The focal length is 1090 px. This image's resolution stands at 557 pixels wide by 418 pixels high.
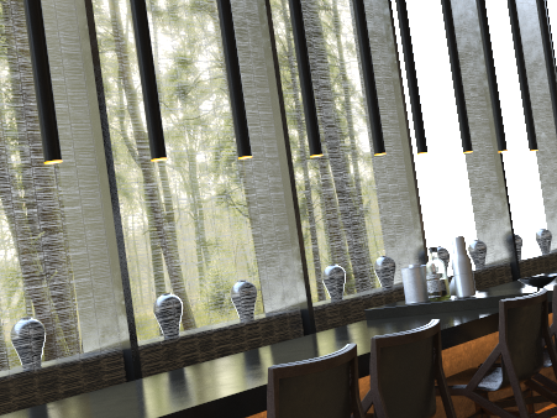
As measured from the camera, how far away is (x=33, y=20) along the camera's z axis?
3.85 m

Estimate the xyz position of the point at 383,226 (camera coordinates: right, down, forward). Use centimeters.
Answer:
(79, 14, 819)

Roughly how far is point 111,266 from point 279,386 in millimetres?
2452

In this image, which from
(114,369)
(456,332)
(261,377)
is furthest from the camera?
(114,369)

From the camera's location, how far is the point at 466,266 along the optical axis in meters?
6.07

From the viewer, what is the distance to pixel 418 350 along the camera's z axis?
3965 millimetres

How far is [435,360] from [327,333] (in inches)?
67.7

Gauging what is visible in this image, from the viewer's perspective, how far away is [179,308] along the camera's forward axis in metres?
6.05

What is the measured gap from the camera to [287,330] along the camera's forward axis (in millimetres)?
6713

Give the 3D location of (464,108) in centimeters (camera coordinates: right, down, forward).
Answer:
(108, -58, 626)

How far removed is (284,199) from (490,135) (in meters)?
3.03

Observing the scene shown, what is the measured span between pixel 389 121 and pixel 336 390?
4734mm

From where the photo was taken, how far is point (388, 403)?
3869 millimetres

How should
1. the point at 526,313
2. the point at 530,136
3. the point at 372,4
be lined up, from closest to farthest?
the point at 526,313
the point at 530,136
the point at 372,4

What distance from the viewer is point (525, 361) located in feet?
15.6

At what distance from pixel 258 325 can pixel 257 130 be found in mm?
1189

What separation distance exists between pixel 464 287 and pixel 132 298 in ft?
5.94

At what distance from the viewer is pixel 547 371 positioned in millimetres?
6614

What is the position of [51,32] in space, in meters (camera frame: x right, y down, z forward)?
(-1.11, -0.87, 5.56)

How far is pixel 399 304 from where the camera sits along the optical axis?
632 cm

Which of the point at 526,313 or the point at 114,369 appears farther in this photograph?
the point at 114,369

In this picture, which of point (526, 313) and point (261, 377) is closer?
point (261, 377)

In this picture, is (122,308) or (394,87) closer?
(122,308)
